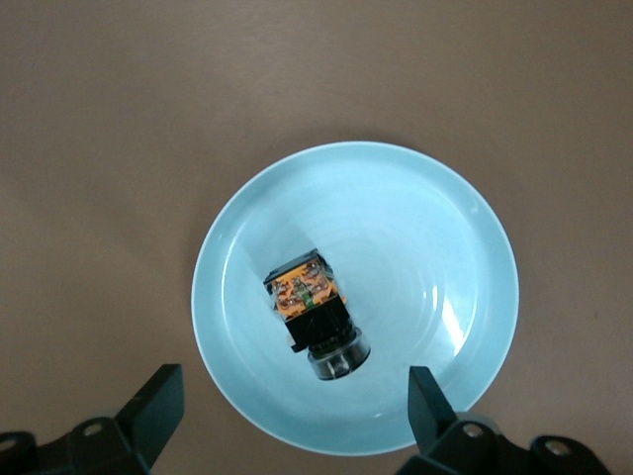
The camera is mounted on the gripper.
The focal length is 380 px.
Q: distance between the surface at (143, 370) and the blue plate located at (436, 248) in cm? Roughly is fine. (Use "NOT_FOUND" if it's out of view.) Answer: 20 centimeters.
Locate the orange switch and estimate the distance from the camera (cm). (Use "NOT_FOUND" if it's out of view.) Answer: (314, 315), 21 centimeters
